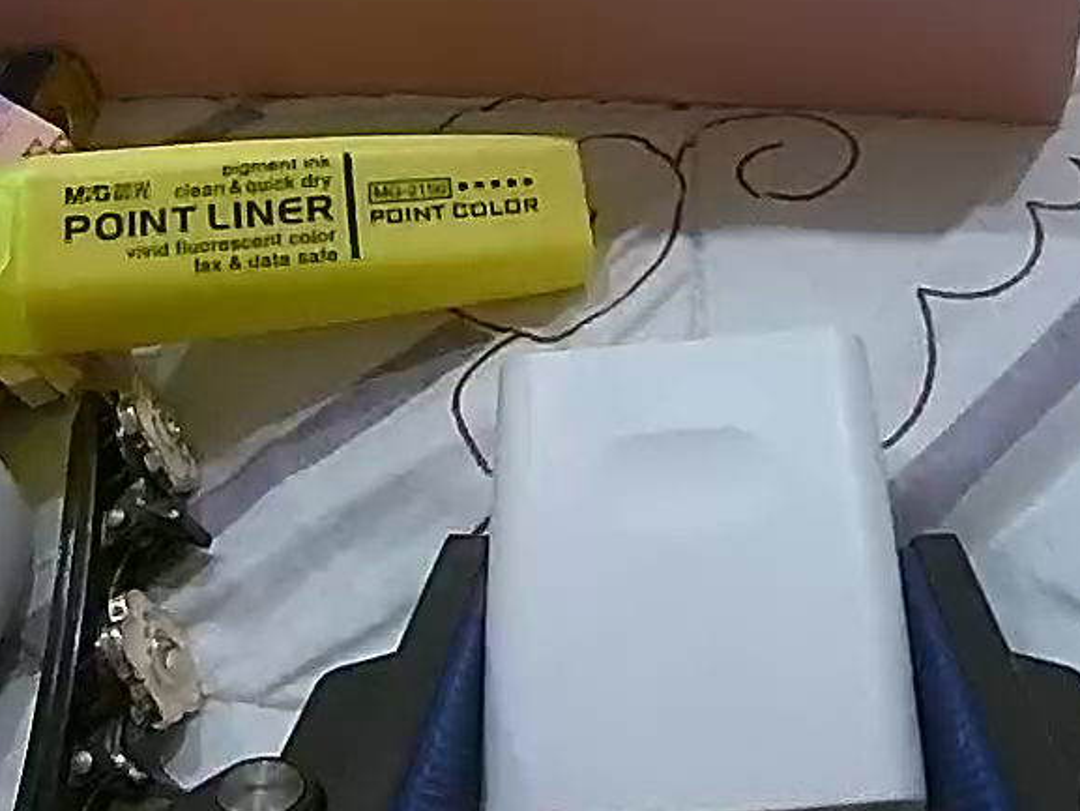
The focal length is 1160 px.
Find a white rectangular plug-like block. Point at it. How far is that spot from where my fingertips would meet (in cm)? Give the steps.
Where the fingertips would meet: at (703, 600), depth ≈ 12.9 cm
White rectangular plug-like block: at (700, 677), depth ≈ 9.8 cm
Forward = object depth − fingertip depth = 9.8 − 12.9 = -3.1 cm
Right of the fingertips ≈ -0.1 cm
Down from the fingertips ≈ -0.2 cm
Straight-line distance = √(forward² + right² + down²) = √((-3.1)² + (-0.1)² + (-0.2)²) = 3.1 cm
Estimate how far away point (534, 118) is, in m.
0.171
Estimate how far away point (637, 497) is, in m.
0.110
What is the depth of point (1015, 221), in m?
0.148
